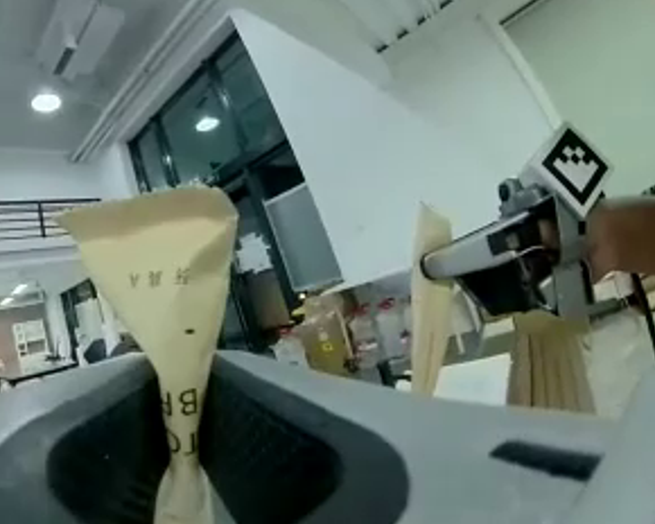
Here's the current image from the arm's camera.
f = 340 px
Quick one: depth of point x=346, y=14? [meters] 2.33 m
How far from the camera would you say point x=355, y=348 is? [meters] 3.44 m
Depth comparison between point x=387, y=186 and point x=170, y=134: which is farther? Point x=170, y=134
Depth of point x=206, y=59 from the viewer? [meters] 4.63 m
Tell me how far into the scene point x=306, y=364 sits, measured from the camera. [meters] 3.40 m
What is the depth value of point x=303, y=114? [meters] 3.83 m
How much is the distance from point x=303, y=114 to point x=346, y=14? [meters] 1.59 m
